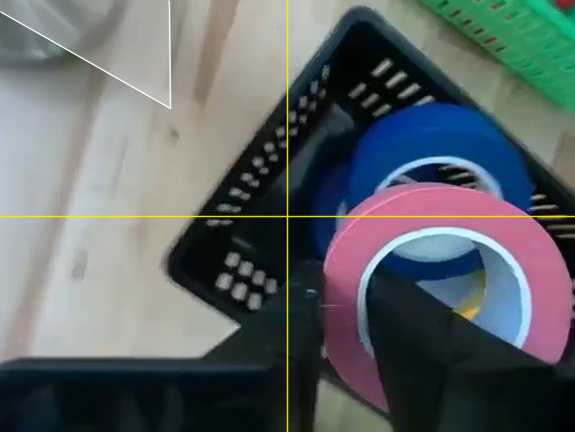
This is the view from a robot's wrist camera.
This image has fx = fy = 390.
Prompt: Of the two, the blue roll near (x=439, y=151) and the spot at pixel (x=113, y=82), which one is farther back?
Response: the spot at pixel (x=113, y=82)

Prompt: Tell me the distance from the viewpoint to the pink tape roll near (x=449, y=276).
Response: ~0.12 m

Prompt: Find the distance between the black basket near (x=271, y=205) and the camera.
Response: ~0.19 m

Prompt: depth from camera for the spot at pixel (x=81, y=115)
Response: ~0.17 m

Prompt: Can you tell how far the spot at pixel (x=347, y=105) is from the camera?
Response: ~0.18 m

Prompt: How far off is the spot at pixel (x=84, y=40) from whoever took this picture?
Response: ~0.16 m

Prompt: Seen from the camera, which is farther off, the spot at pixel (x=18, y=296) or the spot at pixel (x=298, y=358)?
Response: the spot at pixel (x=18, y=296)

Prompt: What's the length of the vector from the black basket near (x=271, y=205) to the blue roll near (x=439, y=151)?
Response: ~0.09 m

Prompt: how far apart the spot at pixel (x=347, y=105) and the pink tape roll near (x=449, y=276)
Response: ~0.09 m

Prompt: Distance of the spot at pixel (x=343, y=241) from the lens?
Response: ~0.10 m

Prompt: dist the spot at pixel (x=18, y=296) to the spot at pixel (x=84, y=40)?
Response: ~0.11 m

